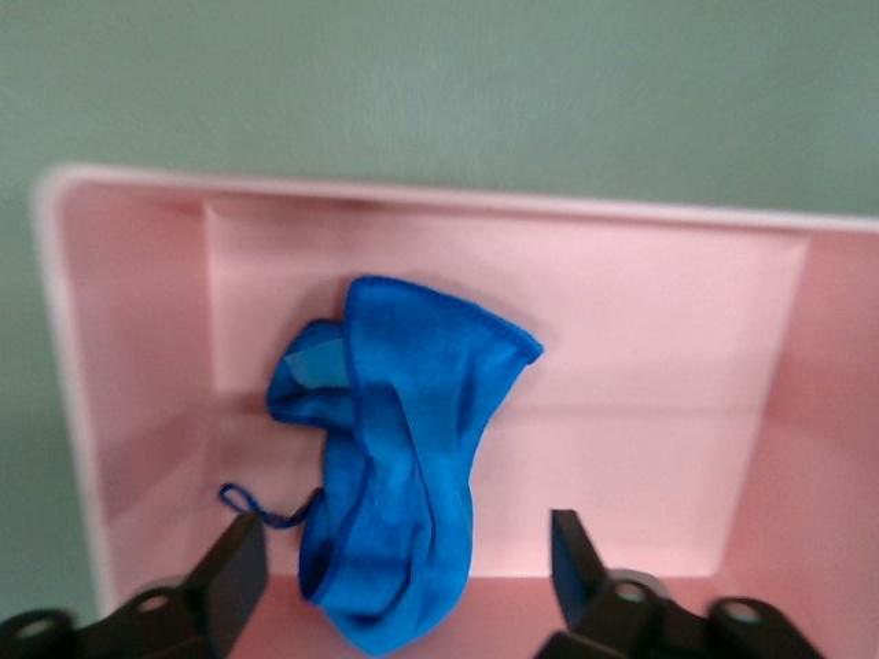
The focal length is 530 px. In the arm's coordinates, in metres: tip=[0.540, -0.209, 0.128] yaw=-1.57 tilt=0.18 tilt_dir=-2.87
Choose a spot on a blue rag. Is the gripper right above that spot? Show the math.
Blue rag: pixel (404, 383)
Going straight down, the gripper lands at: (408, 407)
Gap right in the picture ≈ -0.002 m
Gap up in the picture ≈ 0.011 m
Picture right, in the arm's axes = (cos(yaw), sin(yaw)) = (cos(-1.57), sin(-1.57)) = (0.001, -1.000)
Picture up, in the arm's axes = (-sin(yaw), cos(yaw)) = (1.000, 0.001)
Move = gap right × picture right + gap up × picture up = -0.002 × (0.001, -1.000) + 0.011 × (1.000, 0.001) = (0.011, 0.002) m
Target = tip + move = (0.540, -0.209) + (0.011, 0.002) = (0.551, -0.207) m
Distance to move = √(0.011² + 0.002²) = 0.011 m
Lined up (within 0.02 m)? 0.011 < 0.02, so yes
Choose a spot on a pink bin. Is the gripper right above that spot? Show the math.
Pink bin: pixel (697, 408)
Going straight down, the gripper lands at: (408, 407)
Gap right in the picture ≈ 0.158 m
Gap up in the picture ≈ -0.022 m
Picture right, in the arm's axes = (cos(yaw), sin(yaw)) = (cos(-1.57), sin(-1.57)) = (0.001, -1.000)
Picture up, in the arm's axes = (-sin(yaw), cos(yaw)) = (1.000, 0.001)
Move = gap right × picture right + gap up × picture up = 0.158 × (0.001, -1.000) + (-0.022) × (1.000, 0.001) = (-0.022, -0.158) m
Target = tip + move = (0.540, -0.209) + (-0.022, -0.158) = (0.518, -0.367) m
Distance to move = √((-0.022)² + (-0.158)²) = 0.160 m
Lined up (within 0.02 m)? 0.160 ≥ 0.02, so no
